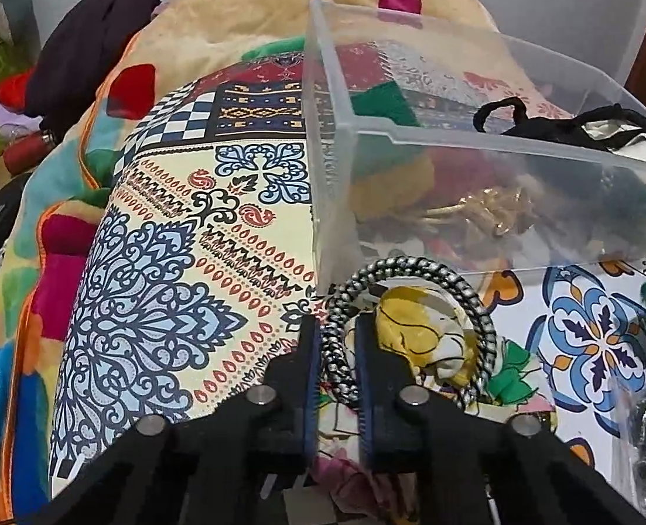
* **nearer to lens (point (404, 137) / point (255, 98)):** point (404, 137)
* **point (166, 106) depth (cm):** 30.8
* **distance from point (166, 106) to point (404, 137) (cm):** 30.8
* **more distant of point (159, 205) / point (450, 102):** point (450, 102)
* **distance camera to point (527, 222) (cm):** 12.5
